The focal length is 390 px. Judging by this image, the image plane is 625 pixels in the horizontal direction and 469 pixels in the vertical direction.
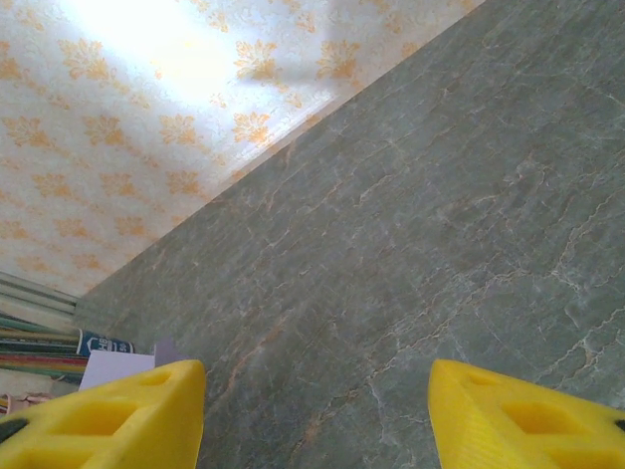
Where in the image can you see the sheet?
(118, 368)

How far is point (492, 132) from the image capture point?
31.4cm

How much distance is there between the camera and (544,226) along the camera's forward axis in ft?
0.84

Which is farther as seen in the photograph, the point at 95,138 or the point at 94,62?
the point at 95,138

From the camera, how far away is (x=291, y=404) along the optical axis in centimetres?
32.3

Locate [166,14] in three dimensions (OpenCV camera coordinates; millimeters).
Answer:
(-151, -228, 399)

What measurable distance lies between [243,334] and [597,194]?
324 millimetres

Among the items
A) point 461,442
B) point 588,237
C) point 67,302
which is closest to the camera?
point 461,442

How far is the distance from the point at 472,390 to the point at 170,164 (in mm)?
546

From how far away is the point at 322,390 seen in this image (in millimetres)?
309

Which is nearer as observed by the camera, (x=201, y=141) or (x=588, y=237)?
(x=588, y=237)

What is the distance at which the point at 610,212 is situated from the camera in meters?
0.23

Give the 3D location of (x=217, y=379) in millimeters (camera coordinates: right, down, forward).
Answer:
(-96, 147, 394)

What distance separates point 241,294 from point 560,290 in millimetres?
305

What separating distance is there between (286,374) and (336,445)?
0.08 m

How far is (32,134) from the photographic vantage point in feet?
1.63

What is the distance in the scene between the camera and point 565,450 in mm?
58

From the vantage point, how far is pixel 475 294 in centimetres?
26.5
